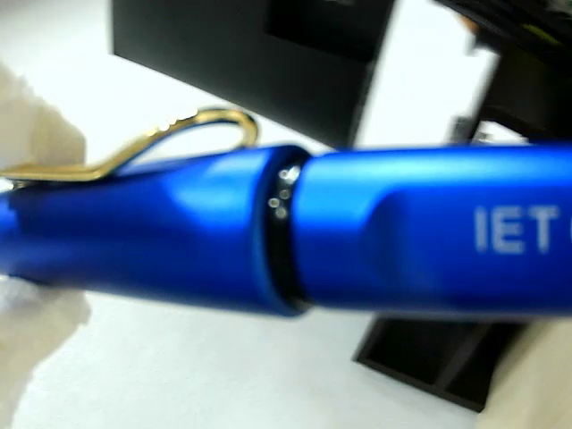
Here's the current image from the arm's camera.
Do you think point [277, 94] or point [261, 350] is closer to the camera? point [261, 350]
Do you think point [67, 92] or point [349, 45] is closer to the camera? point [349, 45]
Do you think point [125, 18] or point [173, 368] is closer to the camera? point [173, 368]
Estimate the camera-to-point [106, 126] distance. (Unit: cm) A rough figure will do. 62 cm
